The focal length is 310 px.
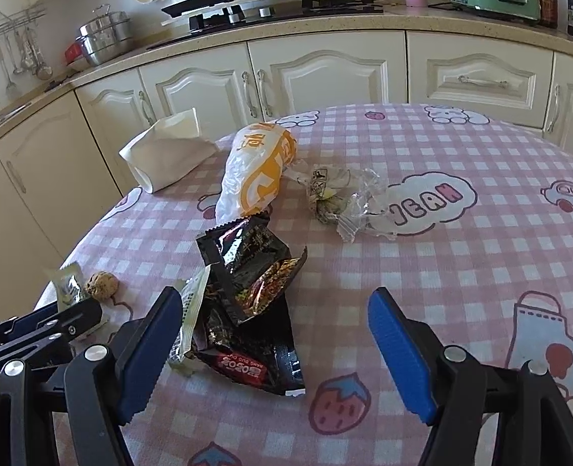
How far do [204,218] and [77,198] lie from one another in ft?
3.915

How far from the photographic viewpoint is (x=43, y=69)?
3.817ft

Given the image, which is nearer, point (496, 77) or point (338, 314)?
point (338, 314)

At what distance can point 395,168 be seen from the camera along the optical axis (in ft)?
0.840

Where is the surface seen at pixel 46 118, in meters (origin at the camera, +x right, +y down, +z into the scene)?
(-0.928, -0.428, 0.878)

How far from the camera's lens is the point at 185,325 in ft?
0.486

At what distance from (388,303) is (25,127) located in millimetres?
1277

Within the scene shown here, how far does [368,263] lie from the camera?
18.9cm

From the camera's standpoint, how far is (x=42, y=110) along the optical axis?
0.851m

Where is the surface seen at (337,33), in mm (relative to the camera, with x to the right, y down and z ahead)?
(129, -477, 631)

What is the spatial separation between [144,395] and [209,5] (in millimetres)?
1059

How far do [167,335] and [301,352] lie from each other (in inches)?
3.14

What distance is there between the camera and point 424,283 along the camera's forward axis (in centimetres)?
17.0

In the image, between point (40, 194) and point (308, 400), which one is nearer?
point (308, 400)

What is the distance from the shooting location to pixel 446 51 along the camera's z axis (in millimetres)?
576

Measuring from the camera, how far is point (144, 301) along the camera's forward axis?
19.1cm

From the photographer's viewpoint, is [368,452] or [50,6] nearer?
[368,452]
